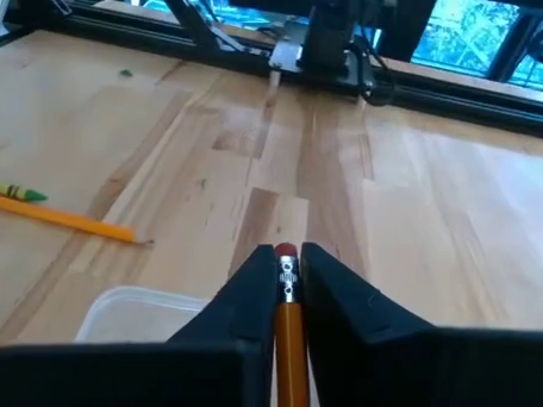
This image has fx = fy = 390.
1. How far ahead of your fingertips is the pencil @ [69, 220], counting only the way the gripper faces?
4.8 inches
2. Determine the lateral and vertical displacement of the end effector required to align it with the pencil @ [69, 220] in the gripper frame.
left 4.8 inches, down 1.7 inches
